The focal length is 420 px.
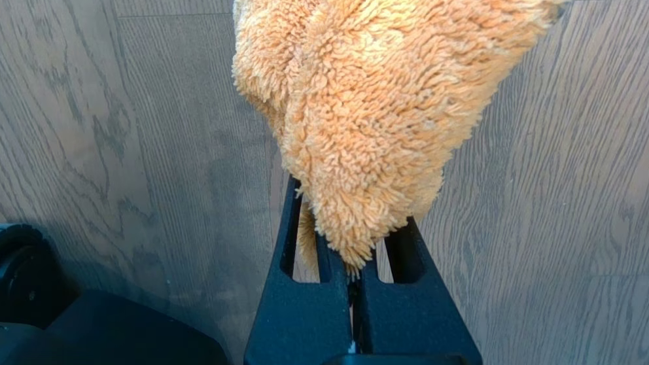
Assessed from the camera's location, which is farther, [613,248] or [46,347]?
[613,248]

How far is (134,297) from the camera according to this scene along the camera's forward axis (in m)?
0.521

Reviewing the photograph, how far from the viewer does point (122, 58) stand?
387 millimetres

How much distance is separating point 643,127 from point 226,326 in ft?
1.737

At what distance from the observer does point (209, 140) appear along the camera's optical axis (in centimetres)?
42.9

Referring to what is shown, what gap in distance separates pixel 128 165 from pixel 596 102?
48.9cm

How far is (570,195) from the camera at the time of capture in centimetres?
47.8

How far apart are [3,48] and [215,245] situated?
29.2 cm

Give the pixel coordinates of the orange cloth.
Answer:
(381,86)

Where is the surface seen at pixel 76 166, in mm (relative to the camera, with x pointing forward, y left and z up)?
(436, 268, 17)

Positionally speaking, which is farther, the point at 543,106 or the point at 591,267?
the point at 591,267

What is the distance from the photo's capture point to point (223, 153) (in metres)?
0.436

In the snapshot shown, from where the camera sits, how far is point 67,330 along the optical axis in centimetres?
40.2

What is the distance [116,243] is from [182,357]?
0.502ft

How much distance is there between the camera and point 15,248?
42.6 cm

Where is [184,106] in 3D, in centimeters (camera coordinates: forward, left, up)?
(41.2, 14.2, 7.6)

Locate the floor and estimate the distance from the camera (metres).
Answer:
[571, 191], 0.475 metres

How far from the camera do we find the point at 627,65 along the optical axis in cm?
41.4
